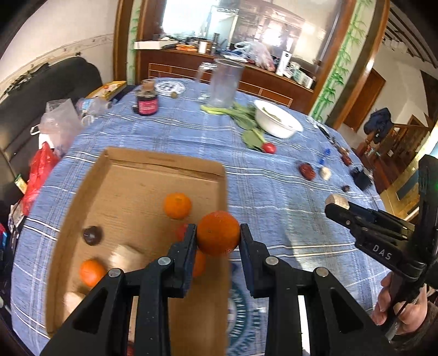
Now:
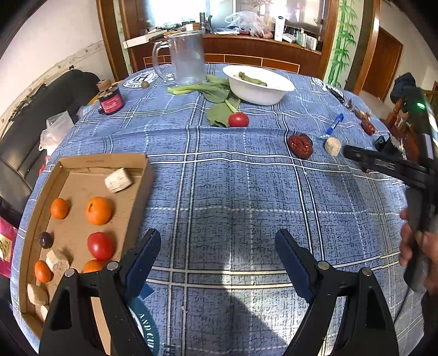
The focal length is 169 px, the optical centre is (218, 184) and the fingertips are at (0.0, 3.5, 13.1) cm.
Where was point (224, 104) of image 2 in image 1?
[252, 132]
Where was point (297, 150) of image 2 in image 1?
[306, 174]
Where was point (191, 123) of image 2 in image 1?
[234, 143]
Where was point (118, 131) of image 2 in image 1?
[167, 135]
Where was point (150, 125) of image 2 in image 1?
[200, 137]
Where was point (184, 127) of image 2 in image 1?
[230, 146]
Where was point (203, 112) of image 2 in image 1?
[239, 135]
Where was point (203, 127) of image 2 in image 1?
[245, 149]
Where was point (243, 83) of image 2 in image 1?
[269, 118]
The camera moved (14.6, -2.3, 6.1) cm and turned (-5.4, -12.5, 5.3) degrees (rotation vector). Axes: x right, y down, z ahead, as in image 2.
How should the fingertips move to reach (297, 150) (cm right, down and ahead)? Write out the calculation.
Match in image 1: (306, 174)
Lens distortion: too large to triangulate
Depth by eye ~ 22.5 cm
Right of the camera ~ 11.7 cm
Down from the camera ~ -5.0 cm
Offset = (right, down, depth) - fingertips = (11.7, -5.0, 22.5) - (0.0, 3.5, 13.1) = (11.7, -8.5, 9.4) cm
Would closing now pinch that exact spot? no
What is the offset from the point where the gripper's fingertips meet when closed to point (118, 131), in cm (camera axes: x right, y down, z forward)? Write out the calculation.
Match in image 1: (167, 135)
Lens distortion: too large to triangulate
Depth by eye ~ 26.4 cm
Right of the camera ~ -18.6 cm
Down from the camera ~ -10.0 cm
Offset = (right, down, depth) - fingertips = (-18.6, -10.0, 26.4) - (0.0, 3.5, 13.1) = (-18.6, -13.5, 13.3) cm
Would closing now pinch that exact spot? no
